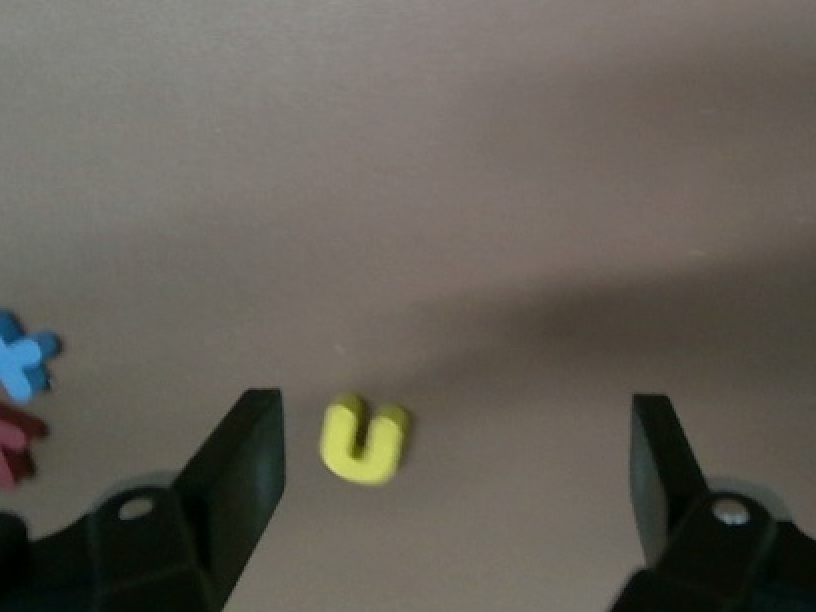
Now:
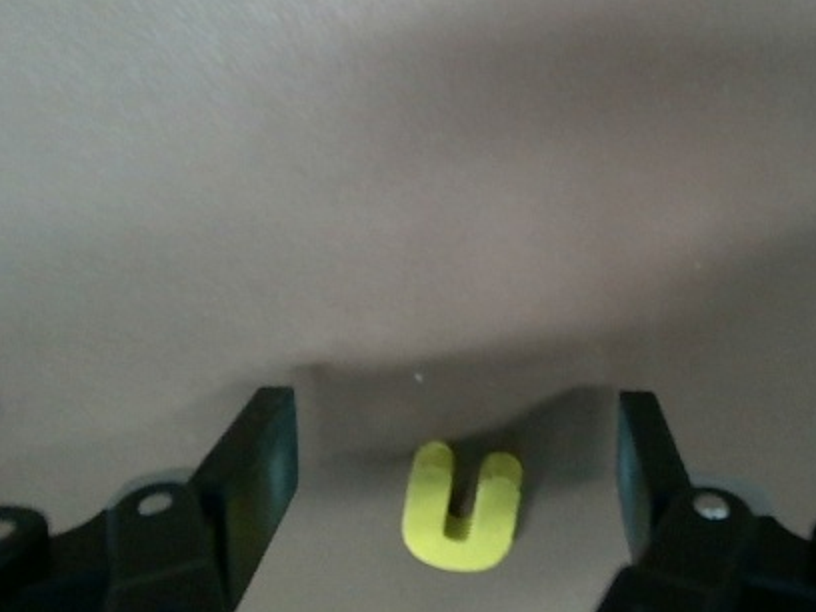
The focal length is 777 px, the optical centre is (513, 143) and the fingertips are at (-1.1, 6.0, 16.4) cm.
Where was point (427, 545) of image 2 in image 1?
[337, 462]
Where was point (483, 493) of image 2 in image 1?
[376, 429]
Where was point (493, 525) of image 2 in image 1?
[381, 451]
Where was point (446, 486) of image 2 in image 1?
[352, 422]
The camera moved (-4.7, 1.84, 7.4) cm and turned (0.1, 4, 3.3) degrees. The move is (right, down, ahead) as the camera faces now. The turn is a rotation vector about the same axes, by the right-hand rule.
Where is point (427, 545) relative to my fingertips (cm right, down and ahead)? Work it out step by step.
Match in image 1: (337, 462)
Lens distortion: small
With the camera's turn undone = (337, 462) rotated by (-0.1, -4, -3.3) degrees = (298, 481)
Disparity in x = 298 - 427 = -129 px
Pixels from centre = 298 - 513 = -215 px
Depth = (focal length * move right - pixels from centre * move ahead) / disparity = (777 * (-4.7) - (-215) * 7.4) / (-129) = (-3651.9 - (-1591)) / (-129) = -2060.9 / (-129) = 16.0 cm
Right of the camera = (x - centre x) * depth / focal length = (427 - 513) * 16.0 / 777 = -1.8 cm
Down from the camera = (y - centre y) * depth / focal length = (545 - 143) * 16.0 / 777 = 8.3 cm
Offset = (right, down, depth) - fingertips = (-1.8, 8.3, 16.0) - (-1.1, 6.0, 16.4) = (-0.7, 2.3, -0.4) cm
Between the fingers? no
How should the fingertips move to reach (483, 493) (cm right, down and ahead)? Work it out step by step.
Match in image 1: (376, 429)
Lens distortion: small
With the camera's turn undone = (376, 429) rotated by (-0.1, -4, -3.3) degrees = (336, 444)
Disparity in x = 336 - 483 = -147 px
Pixels from centre = 336 - 513 = -177 px
Depth = (focal length * move right - pixels from centre * move ahead) / disparity = (777 * (-4.7) - (-177) * 7.4) / (-147) = (-3651.9 - (-1309.8)) / (-147) = -2342.1 / (-147) = 15.9 cm
Right of the camera = (x - centre x) * depth / focal length = (483 - 513) * 15.9 / 777 = -0.6 cm
Down from the camera = (y - centre y) * depth / focal length = (493 - 143) * 15.9 / 777 = 7.2 cm
Offset = (right, down, depth) - fingertips = (-0.6, 7.2, 15.9) - (-1.1, 6.0, 16.4) = (0.5, 1.2, -0.5) cm
Between the fingers? maybe
